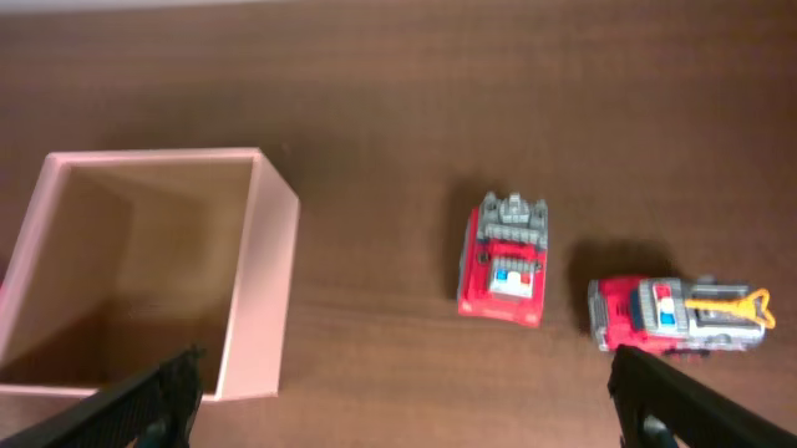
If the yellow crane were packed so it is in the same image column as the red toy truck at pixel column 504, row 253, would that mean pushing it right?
no
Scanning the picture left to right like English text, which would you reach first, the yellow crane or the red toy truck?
the red toy truck
